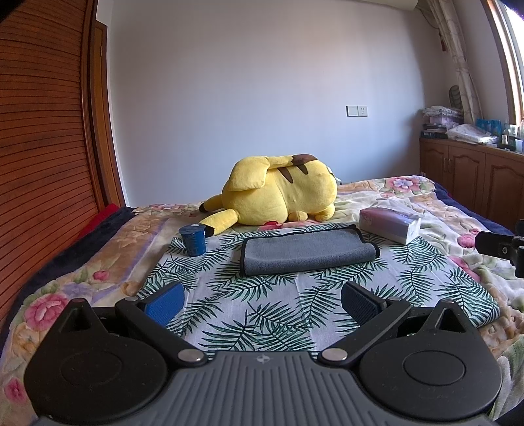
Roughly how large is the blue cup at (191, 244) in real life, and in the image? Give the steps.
Physical size: about 7.8 cm
Edges: (191, 224), (192, 256)
Apparent size = sqrt((192 - 191)^2 + (256 - 224)^2) = 32 px
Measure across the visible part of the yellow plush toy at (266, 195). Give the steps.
Physical size: about 21.0 cm
Edges: (262, 156), (270, 220)
Apparent size = sqrt((270 - 262)^2 + (220 - 156)^2) = 64 px
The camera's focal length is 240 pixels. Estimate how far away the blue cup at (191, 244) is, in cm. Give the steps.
Distance = focal length * physical size / apparent size = 240 * 7.8 / 32 = 58.5 cm
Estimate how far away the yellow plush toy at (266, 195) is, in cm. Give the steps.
Distance = focal length * physical size / apparent size = 240 * 21.0 / 64 = 78.8 cm
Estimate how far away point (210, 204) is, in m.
0.909
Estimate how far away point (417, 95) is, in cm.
150.1
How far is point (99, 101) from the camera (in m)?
1.356
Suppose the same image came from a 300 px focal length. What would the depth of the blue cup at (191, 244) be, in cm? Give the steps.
Distance = focal length * physical size / apparent size = 300 * 7.8 / 32 = 73.1 cm
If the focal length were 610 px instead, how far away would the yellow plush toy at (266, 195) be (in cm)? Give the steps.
Distance = focal length * physical size / apparent size = 610 * 21.0 / 64 = 200.2 cm
